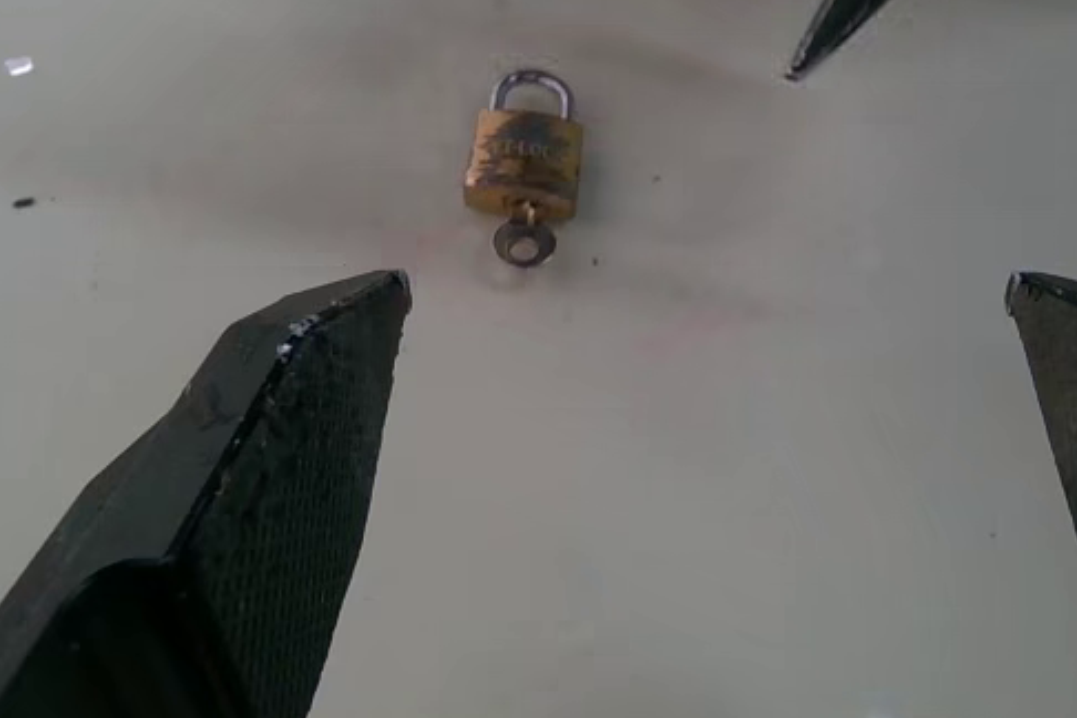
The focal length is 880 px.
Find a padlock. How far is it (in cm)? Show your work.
Position in the image: (524, 173)
Edge pixels: (472, 156), (576, 178)
Size in the image = √((576 - 472)² + (178 - 156)²) = 106 px
Physical size ≈ 2.2 cm
Distance = focal length · physical size / size in the image = 880 · 2.2 / 106 = 18.3 cm
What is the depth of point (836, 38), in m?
0.179
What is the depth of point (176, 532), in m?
0.057
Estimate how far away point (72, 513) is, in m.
0.062
